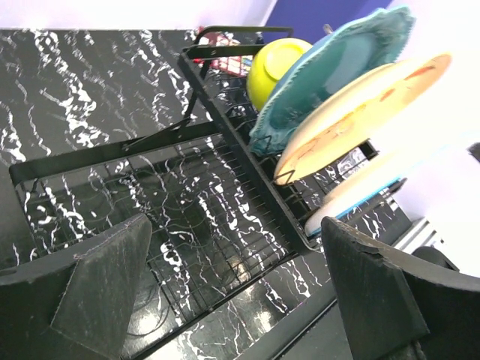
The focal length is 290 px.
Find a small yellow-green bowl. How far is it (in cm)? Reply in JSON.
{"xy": [274, 66], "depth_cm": 35.4}
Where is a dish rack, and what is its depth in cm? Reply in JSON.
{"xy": [225, 124], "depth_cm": 30.0}
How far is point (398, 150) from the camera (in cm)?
21.5
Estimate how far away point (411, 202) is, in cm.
81.3
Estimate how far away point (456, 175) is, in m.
0.708
